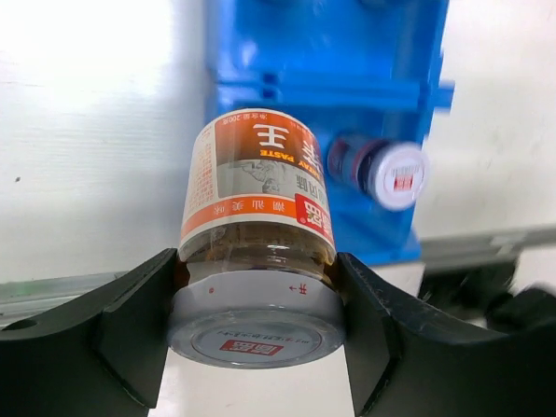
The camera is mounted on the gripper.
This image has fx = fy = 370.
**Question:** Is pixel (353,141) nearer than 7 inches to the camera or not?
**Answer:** No

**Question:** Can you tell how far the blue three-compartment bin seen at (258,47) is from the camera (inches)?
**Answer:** Roughly 13.6 inches

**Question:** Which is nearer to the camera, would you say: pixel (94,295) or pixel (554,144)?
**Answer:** Pixel (94,295)

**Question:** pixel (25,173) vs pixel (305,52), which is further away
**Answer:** Pixel (305,52)

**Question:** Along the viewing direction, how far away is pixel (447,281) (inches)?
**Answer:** Roughly 21.5 inches

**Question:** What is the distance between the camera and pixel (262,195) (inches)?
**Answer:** Roughly 4.9 inches

